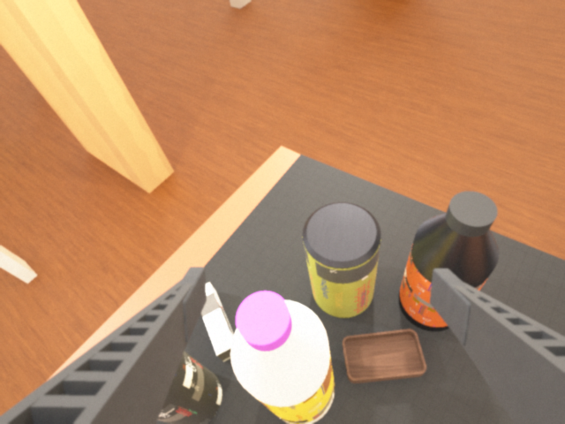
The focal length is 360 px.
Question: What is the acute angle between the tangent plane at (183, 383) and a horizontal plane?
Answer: About 90°

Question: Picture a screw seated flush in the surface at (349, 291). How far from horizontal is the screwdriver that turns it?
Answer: About 0°

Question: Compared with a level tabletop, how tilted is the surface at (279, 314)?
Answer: About 0°

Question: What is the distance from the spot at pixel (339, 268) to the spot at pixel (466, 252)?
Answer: About 9.3 cm

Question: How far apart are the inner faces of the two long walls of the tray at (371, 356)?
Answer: About 3.7 cm

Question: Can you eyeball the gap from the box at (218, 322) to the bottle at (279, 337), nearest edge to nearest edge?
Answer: About 3.6 cm

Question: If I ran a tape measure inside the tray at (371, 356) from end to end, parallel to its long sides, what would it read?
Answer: About 6.9 cm

